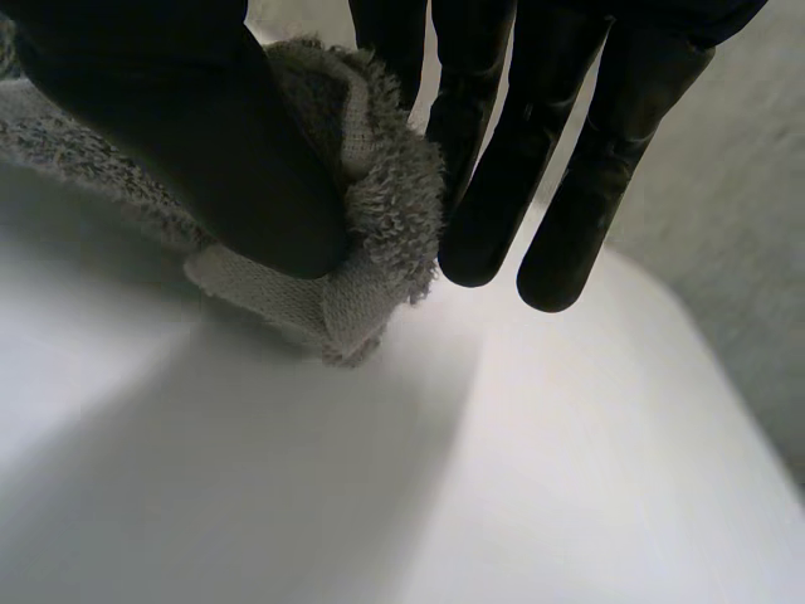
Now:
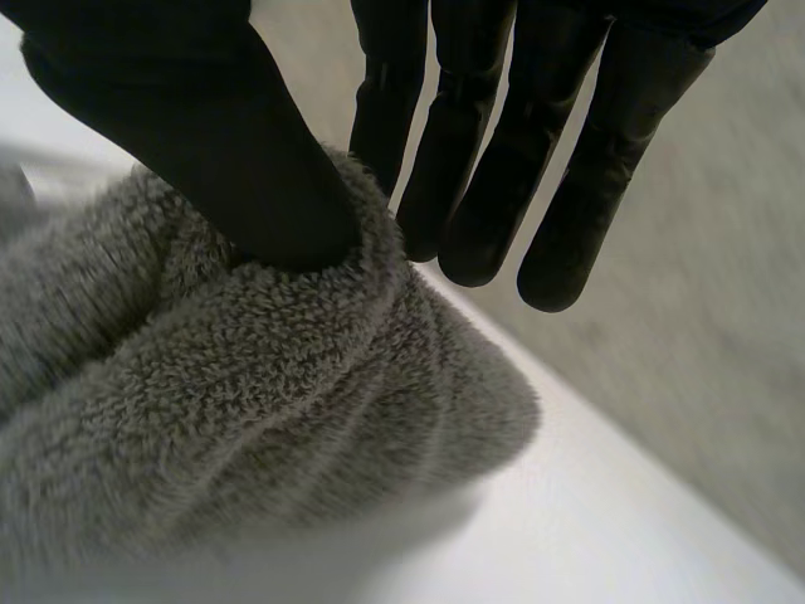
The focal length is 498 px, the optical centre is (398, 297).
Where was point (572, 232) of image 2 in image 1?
on the gripper
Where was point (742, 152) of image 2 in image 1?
out of view
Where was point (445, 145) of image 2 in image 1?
moved
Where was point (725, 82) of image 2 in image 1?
out of view
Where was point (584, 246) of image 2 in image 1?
on the gripper
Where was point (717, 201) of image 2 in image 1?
out of view
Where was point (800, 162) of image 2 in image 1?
out of view
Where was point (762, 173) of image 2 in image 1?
out of view
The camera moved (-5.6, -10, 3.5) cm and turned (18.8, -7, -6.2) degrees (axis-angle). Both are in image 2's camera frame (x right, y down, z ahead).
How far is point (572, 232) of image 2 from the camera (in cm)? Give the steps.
In image 1: it moves with the camera, so can't triangulate
Estimated depth ≈ 11.5 cm
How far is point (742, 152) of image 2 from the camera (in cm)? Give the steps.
In image 1: out of view, so can't triangulate
Estimated depth ≈ 52.7 cm
